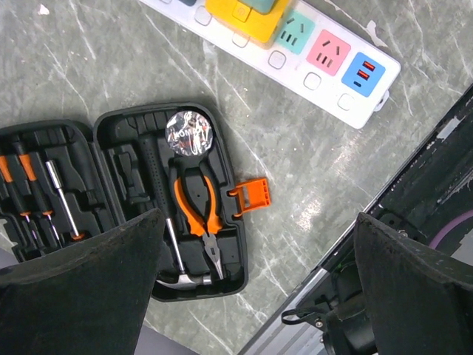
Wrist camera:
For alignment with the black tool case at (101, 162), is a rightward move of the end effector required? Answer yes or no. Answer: No.
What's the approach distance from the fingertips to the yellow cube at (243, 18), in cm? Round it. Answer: 18 cm.
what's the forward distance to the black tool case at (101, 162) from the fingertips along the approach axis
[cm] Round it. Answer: 16 cm.
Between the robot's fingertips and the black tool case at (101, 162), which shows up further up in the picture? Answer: The black tool case at (101, 162).
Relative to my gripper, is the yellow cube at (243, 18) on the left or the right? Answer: Left.
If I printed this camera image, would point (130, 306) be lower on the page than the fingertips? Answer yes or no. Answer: Yes.
